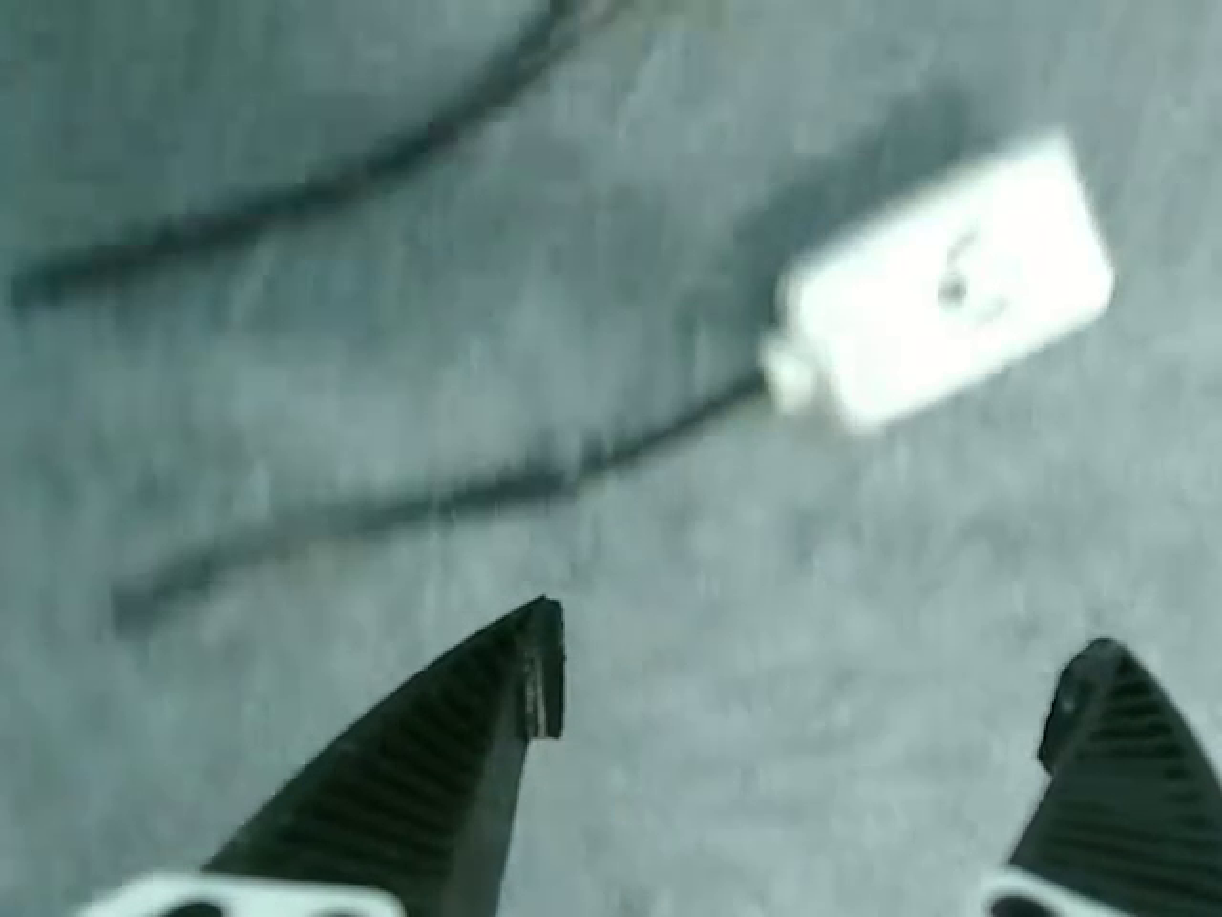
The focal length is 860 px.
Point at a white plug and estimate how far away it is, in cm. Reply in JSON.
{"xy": [982, 268], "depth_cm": 14.2}
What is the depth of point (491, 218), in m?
0.16
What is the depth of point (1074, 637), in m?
0.18
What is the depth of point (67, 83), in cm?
15.2
